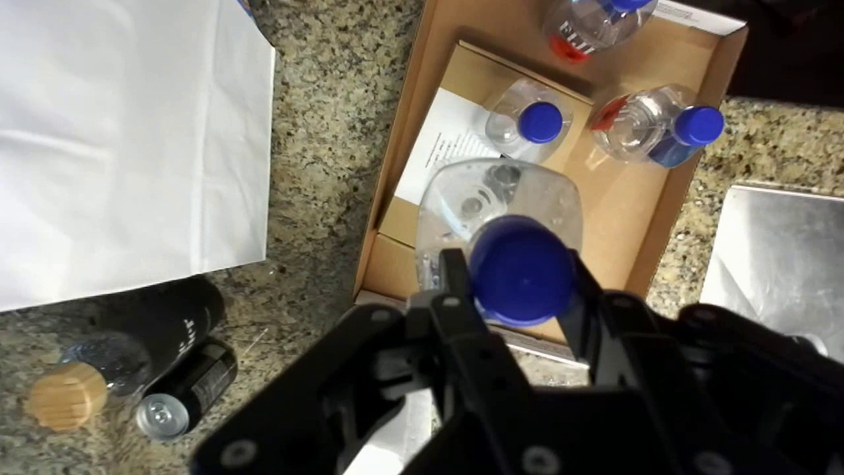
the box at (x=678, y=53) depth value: 21.2 inches
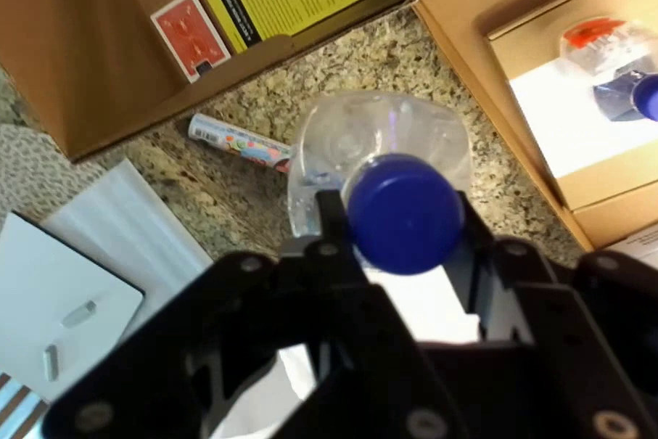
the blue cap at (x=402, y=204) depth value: 5.8 inches
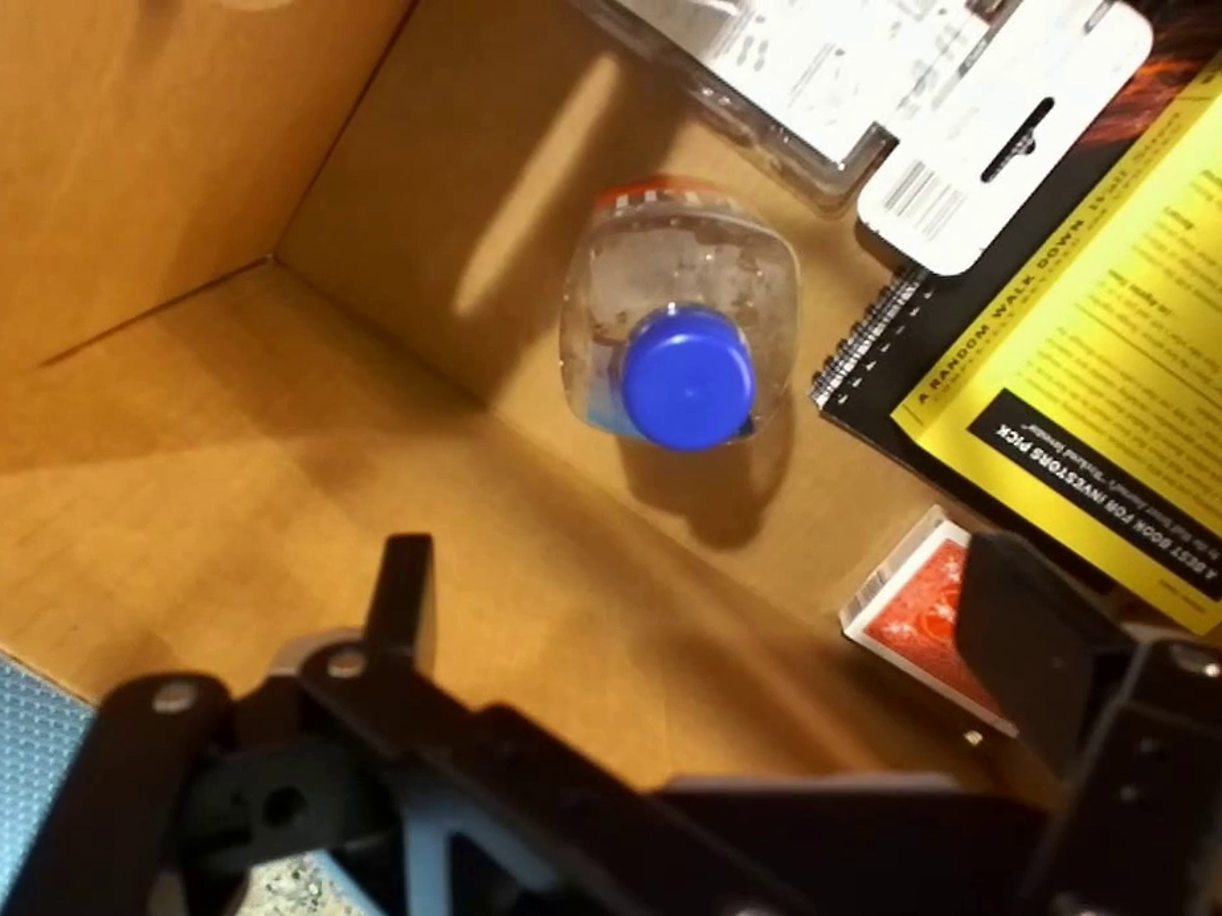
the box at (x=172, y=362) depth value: 10.8 inches
